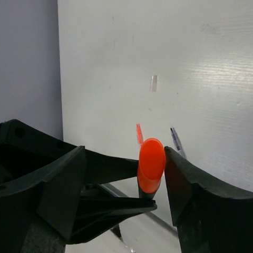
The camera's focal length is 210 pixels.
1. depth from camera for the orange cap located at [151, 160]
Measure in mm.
121 millimetres
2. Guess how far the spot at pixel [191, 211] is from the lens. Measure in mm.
76 millimetres
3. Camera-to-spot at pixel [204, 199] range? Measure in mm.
65 millimetres
